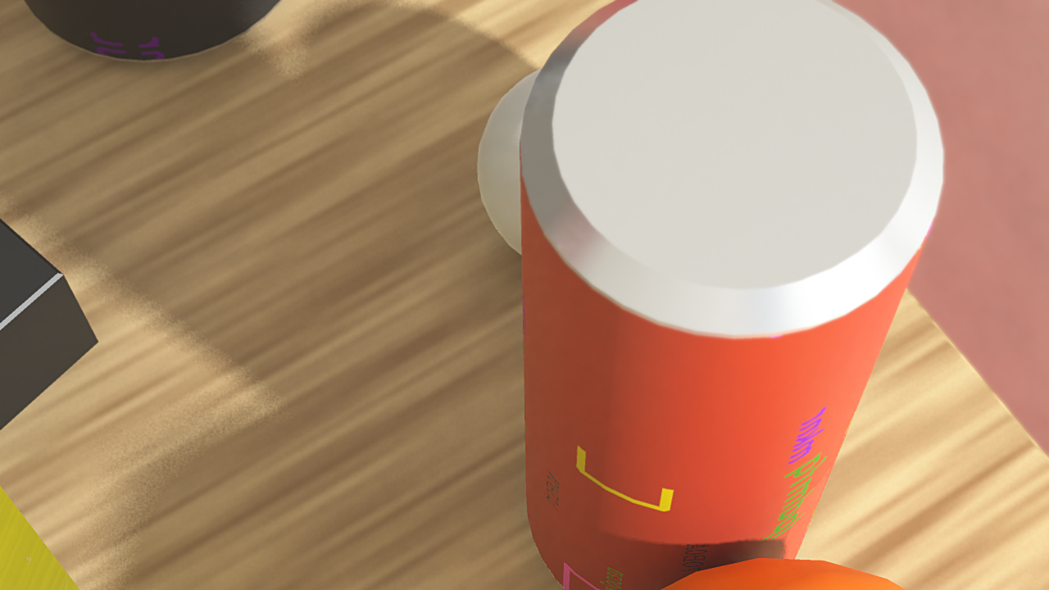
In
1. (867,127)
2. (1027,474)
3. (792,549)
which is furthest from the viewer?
(1027,474)

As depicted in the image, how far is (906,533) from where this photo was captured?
0.332 m

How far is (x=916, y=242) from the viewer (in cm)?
21.2

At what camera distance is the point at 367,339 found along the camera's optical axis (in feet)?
1.152

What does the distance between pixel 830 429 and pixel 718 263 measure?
0.053 m

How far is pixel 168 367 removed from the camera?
0.349 metres

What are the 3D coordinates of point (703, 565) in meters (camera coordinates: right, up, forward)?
(0.029, -0.044, 0.284)

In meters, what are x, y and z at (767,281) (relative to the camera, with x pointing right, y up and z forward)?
(0.029, 0.002, 0.206)

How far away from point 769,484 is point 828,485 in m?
0.084

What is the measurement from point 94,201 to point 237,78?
4.1 centimetres

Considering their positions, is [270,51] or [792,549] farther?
[270,51]

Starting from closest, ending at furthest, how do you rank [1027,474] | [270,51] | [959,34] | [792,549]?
[792,549] → [1027,474] → [270,51] → [959,34]

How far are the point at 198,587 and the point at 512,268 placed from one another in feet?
0.294

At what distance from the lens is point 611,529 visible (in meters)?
0.278

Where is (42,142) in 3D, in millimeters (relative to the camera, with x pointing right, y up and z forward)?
(-103, 33, 373)

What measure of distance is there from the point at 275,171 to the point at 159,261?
0.103 ft

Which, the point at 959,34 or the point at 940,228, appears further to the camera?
the point at 940,228

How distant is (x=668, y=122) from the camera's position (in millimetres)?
216

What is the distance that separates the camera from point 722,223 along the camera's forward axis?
209mm

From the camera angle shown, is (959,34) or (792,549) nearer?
(792,549)

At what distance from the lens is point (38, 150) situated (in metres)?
0.372

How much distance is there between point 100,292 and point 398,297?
2.41 inches

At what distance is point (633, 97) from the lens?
0.714 ft
